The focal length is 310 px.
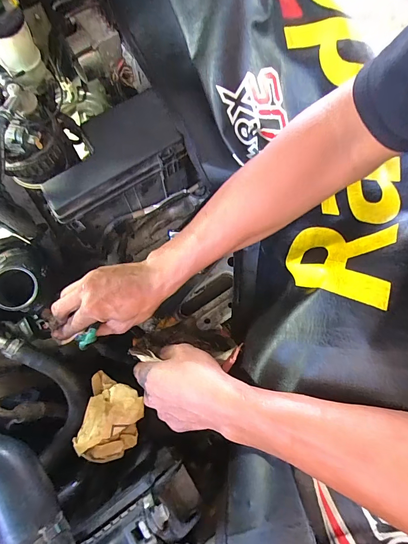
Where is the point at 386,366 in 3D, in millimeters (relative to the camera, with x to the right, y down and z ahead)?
(169, 87, 285)

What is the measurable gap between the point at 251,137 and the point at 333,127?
178 mm

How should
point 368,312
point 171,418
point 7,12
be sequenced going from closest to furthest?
point 368,312 < point 171,418 < point 7,12

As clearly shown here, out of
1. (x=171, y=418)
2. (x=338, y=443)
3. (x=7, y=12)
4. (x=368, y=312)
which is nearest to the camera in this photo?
(x=338, y=443)

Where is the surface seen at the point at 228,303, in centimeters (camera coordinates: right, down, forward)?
(4.3, 5.7, 54.8)

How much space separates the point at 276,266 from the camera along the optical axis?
1.325 feet

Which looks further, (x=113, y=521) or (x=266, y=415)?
(x=113, y=521)

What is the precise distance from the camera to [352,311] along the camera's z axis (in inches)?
11.83

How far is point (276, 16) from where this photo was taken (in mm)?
355

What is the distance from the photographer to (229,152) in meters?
0.43

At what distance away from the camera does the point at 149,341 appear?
1.465 ft

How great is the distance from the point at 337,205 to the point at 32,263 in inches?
16.63

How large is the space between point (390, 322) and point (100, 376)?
35.3 cm

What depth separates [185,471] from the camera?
34.1 centimetres

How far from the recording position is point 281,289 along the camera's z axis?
1.271 ft

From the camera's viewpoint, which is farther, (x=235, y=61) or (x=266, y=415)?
(x=235, y=61)

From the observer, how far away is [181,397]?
0.31 meters

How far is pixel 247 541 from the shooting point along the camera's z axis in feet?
0.89

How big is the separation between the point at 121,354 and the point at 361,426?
0.38 meters

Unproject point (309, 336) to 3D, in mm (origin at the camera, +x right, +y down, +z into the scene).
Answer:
(107, 65, 311)

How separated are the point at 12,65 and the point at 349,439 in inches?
23.17

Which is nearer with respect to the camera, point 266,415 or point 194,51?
point 266,415

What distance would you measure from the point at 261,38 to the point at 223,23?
2.08 inches
